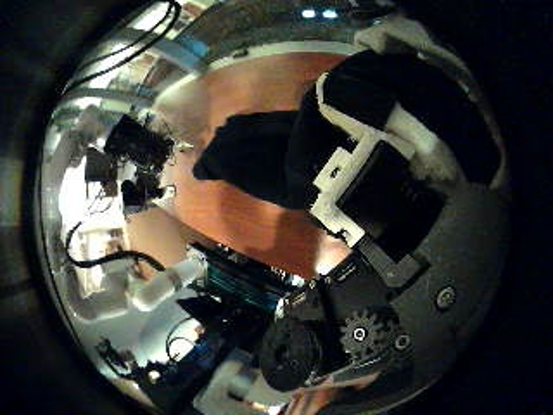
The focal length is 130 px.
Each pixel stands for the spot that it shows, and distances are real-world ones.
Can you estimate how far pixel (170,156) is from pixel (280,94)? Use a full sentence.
Pixel (170,156) lies at a distance from pixel (280,94) of about 31.1 cm.
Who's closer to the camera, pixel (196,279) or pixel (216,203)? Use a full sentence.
Of pixel (196,279) and pixel (216,203), the one in front from the camera's view is pixel (216,203).
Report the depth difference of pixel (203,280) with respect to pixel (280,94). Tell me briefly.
Depth-wise, pixel (203,280) exceeds pixel (280,94) by 23.7 cm.
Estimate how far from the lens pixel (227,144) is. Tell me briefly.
The picture puts pixel (227,144) at a depth of 30.0 cm.
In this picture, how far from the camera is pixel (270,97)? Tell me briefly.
Measured from the camera, pixel (270,97) is 27.4 cm away.
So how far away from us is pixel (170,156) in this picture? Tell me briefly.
The camera sees pixel (170,156) at a depth of 25.2 cm.
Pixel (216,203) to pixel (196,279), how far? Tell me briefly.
The straight-line distance between pixel (216,203) and pixel (196,279) is 37.5 cm.
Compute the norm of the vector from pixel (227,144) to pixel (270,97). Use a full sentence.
A string stretched from pixel (227,144) to pixel (270,97) would measure 16.4 cm.
